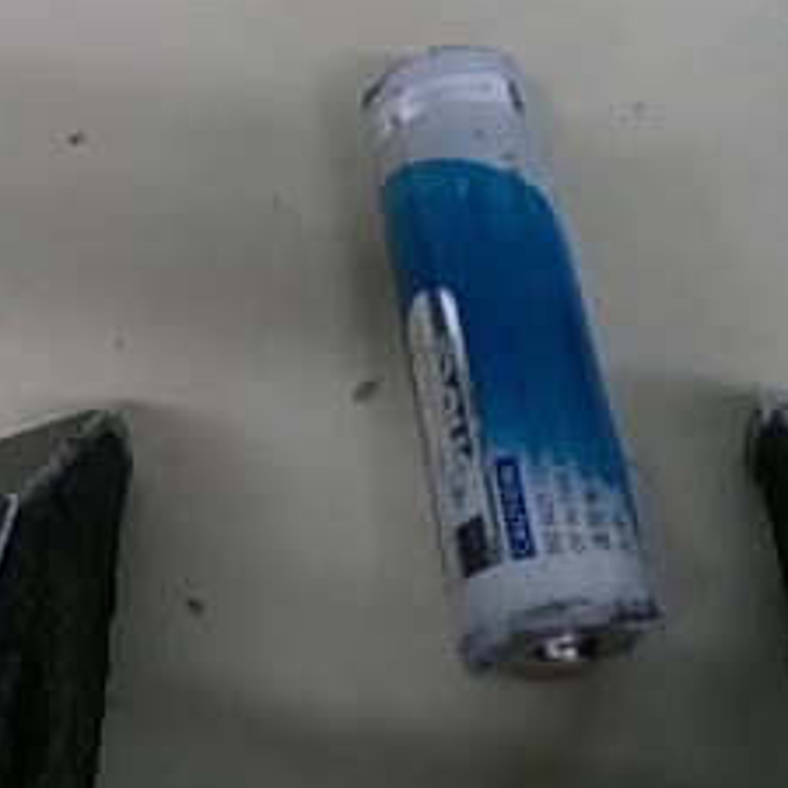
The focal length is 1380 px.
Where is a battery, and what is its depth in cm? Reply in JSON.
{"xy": [548, 572], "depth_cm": 8.8}
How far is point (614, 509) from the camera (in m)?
0.091
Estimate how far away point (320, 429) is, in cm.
10.5
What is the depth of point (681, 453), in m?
0.103
